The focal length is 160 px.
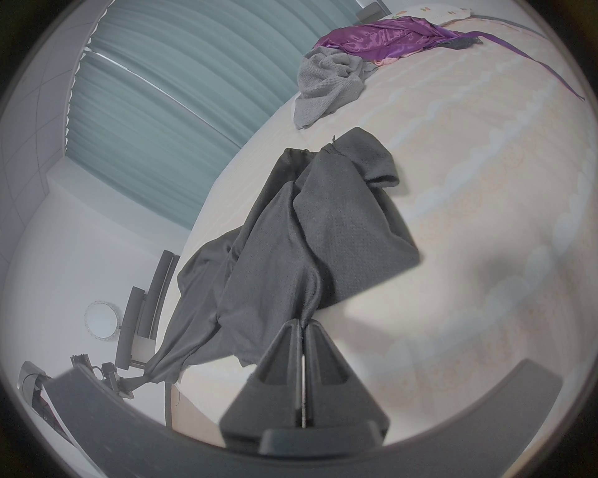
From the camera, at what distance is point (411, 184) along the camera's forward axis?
0.102 meters

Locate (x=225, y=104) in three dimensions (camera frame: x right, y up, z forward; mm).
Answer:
(-638, 1175, 1078)

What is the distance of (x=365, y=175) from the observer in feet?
0.360

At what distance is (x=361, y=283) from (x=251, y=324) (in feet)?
0.308

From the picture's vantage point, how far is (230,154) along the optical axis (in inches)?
57.65

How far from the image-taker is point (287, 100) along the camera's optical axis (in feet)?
3.666

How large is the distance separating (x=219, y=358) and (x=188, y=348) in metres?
0.089

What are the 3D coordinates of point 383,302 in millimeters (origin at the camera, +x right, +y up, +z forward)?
(49, -37, 83)

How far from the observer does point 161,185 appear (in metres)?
1.606

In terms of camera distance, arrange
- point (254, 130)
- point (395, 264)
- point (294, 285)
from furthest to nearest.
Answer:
point (254, 130) → point (294, 285) → point (395, 264)

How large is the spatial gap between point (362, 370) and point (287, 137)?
0.442m

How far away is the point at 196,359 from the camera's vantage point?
0.182 metres

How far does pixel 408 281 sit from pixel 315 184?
0.092 m

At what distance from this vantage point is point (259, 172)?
372mm

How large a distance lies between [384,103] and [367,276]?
0.231m

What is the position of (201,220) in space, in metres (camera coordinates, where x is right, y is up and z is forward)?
(-0.485, 0.091, 0.731)

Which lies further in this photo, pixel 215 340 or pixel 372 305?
pixel 215 340

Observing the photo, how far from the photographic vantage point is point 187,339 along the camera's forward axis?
21.1cm

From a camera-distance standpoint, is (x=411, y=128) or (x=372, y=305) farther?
(x=411, y=128)

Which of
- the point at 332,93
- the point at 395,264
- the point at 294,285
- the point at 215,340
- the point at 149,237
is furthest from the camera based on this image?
the point at 149,237

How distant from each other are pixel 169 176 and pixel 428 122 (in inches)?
90.39

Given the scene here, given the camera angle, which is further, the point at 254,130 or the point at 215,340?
the point at 254,130

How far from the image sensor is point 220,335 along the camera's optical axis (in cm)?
17.0
